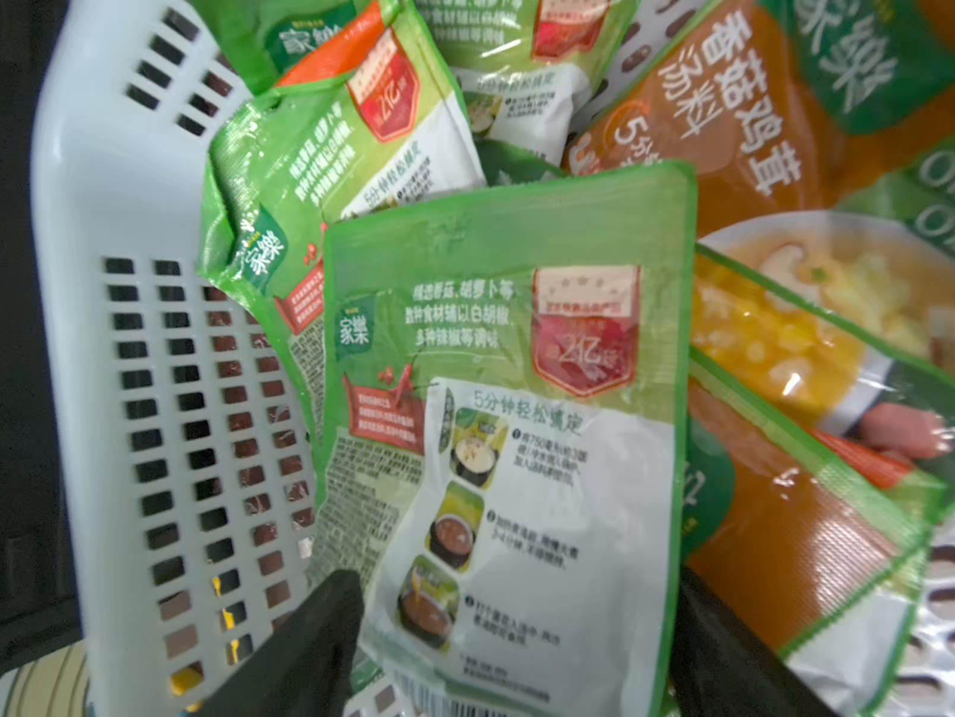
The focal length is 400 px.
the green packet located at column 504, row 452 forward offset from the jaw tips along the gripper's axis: 8 millimetres
